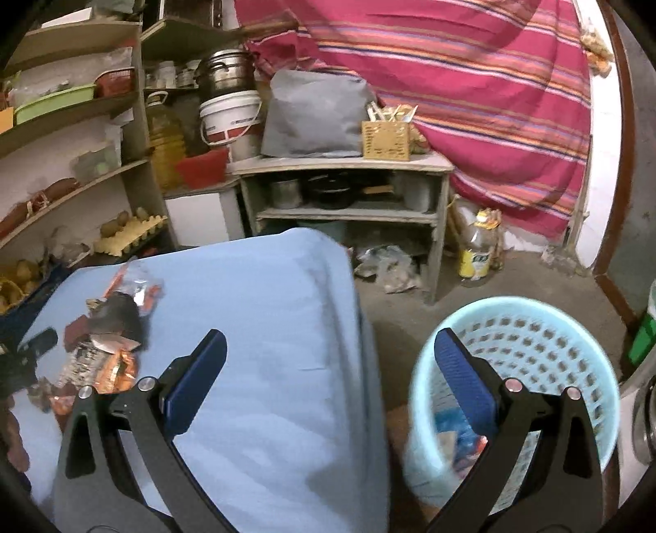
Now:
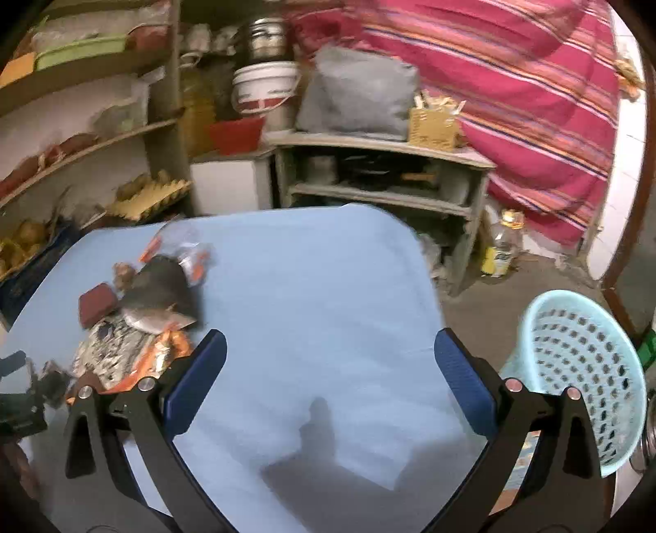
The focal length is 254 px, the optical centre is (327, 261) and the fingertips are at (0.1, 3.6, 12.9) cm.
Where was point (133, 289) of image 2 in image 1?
[97, 319]
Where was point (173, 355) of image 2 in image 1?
[122, 369]
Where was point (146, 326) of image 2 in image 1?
[107, 348]
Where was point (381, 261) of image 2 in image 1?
[294, 286]
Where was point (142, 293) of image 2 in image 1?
[103, 322]
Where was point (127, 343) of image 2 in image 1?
[95, 361]
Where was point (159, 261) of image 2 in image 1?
[116, 296]
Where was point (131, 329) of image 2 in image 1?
[97, 350]
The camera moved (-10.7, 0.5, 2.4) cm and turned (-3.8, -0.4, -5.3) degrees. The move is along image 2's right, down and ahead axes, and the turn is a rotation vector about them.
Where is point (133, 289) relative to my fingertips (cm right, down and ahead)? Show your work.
In image 1: (97, 319)
Lens distortion: too large to triangulate
Depth ~ 20.3 cm
Right of the camera ~ -20.0 cm
Down from the camera ~ 2.9 cm
Offset = (right, down, depth) - fingertips = (-20.0, 2.9, 20.3) - (0.1, 3.6, 12.9) = (-20.1, -0.7, 7.4) cm
Would the fingertips close on that exact spot? no
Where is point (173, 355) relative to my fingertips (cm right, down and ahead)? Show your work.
In image 1: (122, 369)
Lens distortion: too large to triangulate
Depth ~ 18.5 cm
Right of the camera ~ -13.8 cm
Down from the camera ~ 8.4 cm
Offset = (right, down, depth) - fingertips = (-13.8, 8.4, 18.5) - (0.1, 3.6, 12.9) = (-13.9, 4.8, 5.6) cm
Would the fingertips close on that exact spot? no
